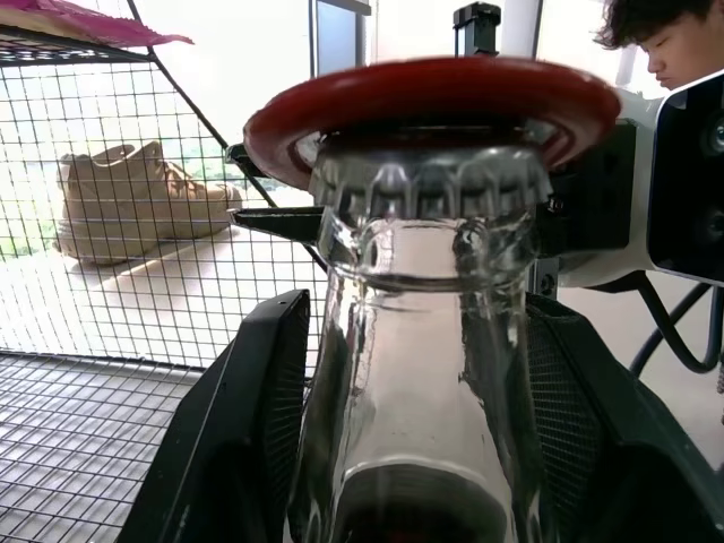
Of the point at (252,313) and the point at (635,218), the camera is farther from the point at (635,218).
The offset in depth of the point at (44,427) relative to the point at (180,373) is -5.0 centimetres.
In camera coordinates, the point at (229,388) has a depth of 6.7 centimetres.
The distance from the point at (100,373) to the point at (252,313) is 27.6 centimetres.
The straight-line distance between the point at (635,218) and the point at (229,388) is 11.2 centimetres.
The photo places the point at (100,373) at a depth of 30.2 centimetres.
